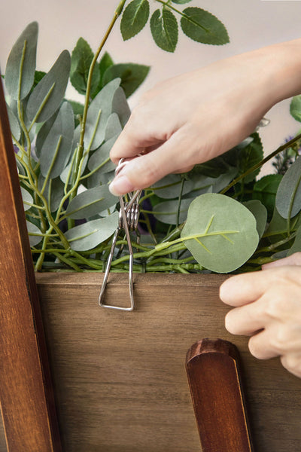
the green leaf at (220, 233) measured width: 60 millimetres
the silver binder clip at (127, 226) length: 110 millimetres
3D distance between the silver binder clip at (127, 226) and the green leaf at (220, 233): 69 millimetres
